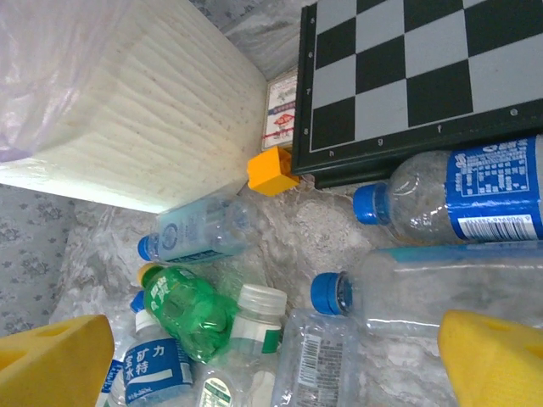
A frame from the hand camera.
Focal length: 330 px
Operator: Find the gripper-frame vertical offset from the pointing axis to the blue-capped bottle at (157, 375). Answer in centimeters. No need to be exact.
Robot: 21 cm down
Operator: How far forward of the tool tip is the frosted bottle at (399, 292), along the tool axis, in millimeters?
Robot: 81 mm
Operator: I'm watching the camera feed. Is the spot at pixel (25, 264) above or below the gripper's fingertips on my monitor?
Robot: Above
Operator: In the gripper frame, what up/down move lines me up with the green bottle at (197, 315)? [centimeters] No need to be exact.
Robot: 14 cm down
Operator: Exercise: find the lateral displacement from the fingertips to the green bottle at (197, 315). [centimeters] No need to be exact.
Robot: 7 cm to the left
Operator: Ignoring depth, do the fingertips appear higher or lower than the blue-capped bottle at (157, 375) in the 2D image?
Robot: Higher
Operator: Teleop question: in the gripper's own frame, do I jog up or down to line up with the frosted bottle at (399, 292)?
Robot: Down
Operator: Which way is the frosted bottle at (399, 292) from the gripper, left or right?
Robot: Right
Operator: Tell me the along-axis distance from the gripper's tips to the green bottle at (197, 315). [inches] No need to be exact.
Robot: 6 in
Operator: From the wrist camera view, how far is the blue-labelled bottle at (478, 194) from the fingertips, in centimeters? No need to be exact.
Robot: 14 cm
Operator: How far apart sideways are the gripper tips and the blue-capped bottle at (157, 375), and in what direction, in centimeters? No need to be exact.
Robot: 11 cm to the left
